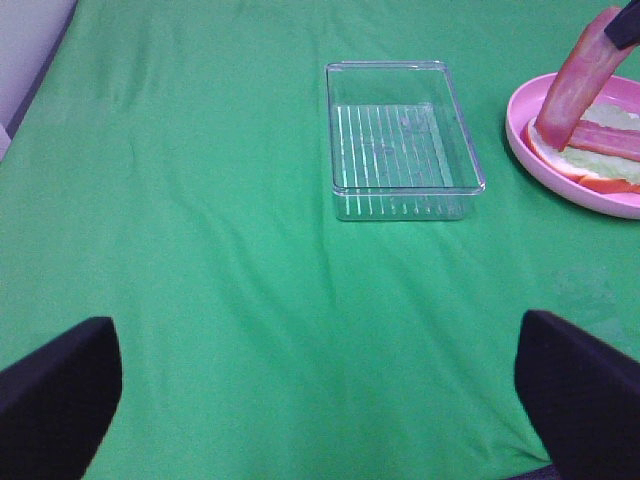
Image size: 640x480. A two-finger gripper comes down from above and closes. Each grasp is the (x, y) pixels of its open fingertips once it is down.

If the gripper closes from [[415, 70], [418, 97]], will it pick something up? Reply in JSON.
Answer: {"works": true}

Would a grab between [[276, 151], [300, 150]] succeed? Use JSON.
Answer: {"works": false, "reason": "misses"}

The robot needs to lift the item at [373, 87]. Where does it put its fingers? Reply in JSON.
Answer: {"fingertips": [[319, 142], [342, 142]]}

